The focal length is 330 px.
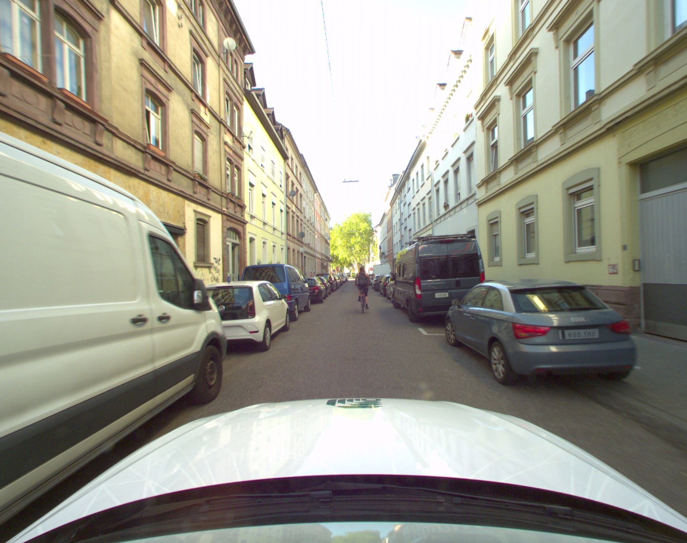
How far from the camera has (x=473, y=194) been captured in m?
15.8

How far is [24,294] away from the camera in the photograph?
1.89 metres

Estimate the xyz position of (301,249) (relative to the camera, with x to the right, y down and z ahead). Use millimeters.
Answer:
(-4542, -2410, 36891)

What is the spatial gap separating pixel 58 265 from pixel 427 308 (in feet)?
27.7

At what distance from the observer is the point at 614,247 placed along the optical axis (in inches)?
284

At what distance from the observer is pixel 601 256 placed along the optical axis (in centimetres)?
757

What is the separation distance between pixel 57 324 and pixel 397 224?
43.6 m

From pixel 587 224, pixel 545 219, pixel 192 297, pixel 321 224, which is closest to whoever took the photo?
pixel 192 297

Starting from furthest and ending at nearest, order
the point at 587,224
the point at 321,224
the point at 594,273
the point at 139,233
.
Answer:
the point at 321,224 → the point at 587,224 → the point at 594,273 → the point at 139,233

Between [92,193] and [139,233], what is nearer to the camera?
[92,193]

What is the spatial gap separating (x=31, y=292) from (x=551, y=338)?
197 inches

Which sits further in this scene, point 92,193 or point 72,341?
point 92,193

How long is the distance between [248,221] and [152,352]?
1733 cm

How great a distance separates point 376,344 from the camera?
705 cm

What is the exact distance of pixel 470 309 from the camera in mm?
5739

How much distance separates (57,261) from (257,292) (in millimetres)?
4823

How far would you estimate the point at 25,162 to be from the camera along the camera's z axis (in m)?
2.01

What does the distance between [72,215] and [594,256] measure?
9579mm

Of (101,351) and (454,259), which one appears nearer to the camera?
(101,351)

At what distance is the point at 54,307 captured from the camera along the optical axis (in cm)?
207

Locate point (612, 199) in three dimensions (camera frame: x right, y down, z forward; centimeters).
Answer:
(594, -157, 721)

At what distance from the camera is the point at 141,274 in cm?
299

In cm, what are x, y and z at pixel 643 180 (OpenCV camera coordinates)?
(623, -185, 678)
